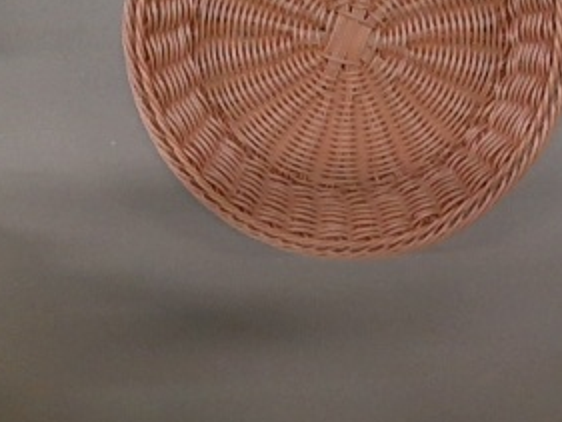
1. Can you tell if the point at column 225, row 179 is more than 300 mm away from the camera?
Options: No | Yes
Yes
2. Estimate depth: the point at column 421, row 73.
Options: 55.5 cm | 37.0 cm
55.5 cm
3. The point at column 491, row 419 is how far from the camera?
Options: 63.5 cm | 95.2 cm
63.5 cm
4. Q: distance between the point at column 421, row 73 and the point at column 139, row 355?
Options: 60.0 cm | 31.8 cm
31.8 cm
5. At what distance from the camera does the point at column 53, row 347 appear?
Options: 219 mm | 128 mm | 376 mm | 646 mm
646 mm
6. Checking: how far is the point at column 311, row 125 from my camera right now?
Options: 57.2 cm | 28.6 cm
57.2 cm
